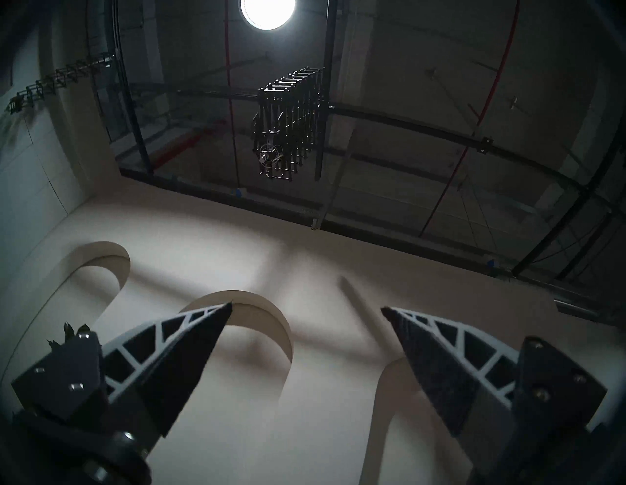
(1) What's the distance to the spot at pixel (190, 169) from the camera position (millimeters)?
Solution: 4189 millimeters
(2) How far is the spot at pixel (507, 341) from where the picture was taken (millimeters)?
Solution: 1490 millimeters
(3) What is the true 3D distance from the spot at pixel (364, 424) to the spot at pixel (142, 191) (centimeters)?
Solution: 277.4 centimeters
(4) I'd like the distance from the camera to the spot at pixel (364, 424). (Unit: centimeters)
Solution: 111.8 centimeters
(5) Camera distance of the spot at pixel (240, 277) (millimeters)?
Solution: 1699 millimeters
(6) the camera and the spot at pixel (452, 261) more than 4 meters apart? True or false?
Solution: false
